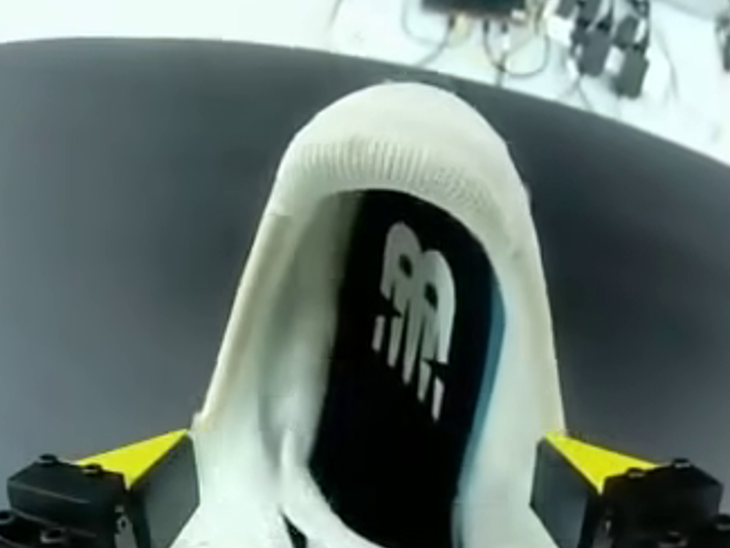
[request] Please tell me the depth of the white knit shoe near (400, 142) as seen from the camera. Round it.
[reply] About 4 inches.
[request] the depth at the point at (486, 52)? Round it.
[reply] About 31 inches.
[request] Which lies at a shorter distance from the camera: the point at (3, 418) or the point at (126, 531)?
[reply] The point at (126, 531).
[request] I'd like to know the distance between the point at (212, 266) and the white knit shoe near (400, 142). Round it.
[reply] About 5 inches.
[request] Would you say the point at (553, 324) sits under 3 inches away from the camera? (Y/N)
[reply] N.
